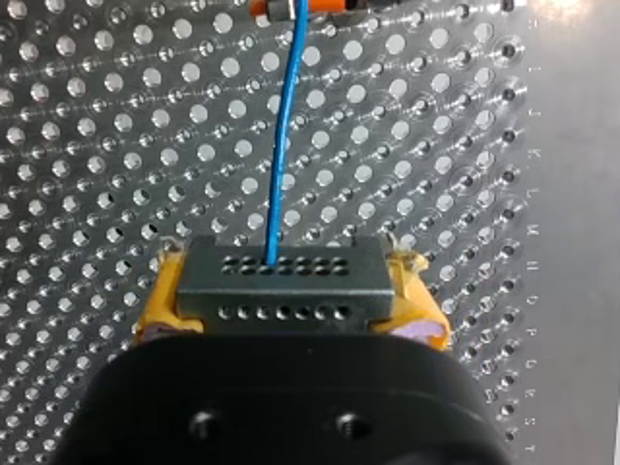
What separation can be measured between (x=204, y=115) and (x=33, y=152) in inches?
3.79

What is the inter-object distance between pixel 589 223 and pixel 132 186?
23.9cm

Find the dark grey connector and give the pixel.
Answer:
(279,291)

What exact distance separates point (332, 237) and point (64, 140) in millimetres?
151

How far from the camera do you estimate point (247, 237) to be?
0.317m

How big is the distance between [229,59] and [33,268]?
168 mm

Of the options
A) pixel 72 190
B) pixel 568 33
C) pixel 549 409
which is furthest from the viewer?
pixel 549 409

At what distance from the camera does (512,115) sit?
286 mm

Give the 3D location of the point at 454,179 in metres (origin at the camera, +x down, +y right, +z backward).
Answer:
(-0.027, 0.073, -0.299)

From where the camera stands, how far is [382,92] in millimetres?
285

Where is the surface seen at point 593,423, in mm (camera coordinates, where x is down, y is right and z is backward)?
(111, 165, -347)

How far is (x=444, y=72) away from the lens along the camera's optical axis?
11.06 inches

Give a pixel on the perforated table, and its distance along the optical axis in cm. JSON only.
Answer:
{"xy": [20, 194], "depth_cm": 31.5}

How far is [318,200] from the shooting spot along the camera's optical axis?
1.008ft

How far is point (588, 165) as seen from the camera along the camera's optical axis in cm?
29.3

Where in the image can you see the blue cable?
(283, 136)

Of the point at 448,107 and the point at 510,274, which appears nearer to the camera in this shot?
the point at 448,107

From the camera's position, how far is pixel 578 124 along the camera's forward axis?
11.28 inches

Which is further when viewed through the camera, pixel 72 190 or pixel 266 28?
pixel 72 190

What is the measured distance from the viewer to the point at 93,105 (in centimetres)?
29.5
